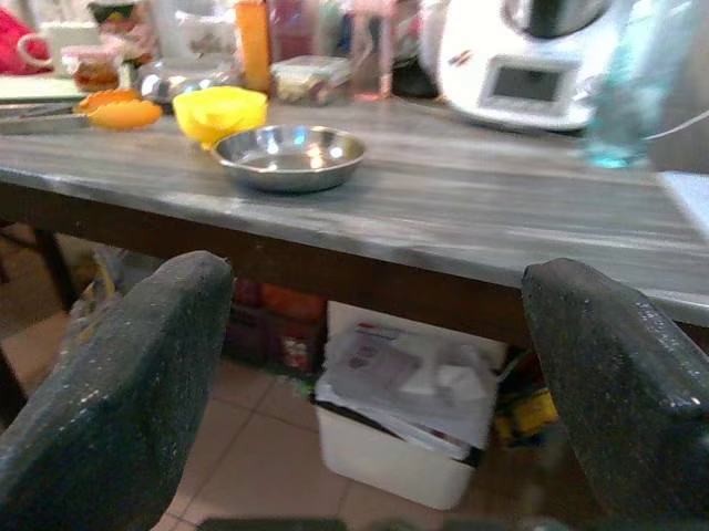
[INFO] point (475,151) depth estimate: 55.9 centimetres.
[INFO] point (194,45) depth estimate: 94.9 centimetres.
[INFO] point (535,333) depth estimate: 9.9 centimetres.
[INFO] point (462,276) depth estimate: 33.8 centimetres.
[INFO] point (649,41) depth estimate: 47.0 centimetres.
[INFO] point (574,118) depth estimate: 60.2 centimetres.
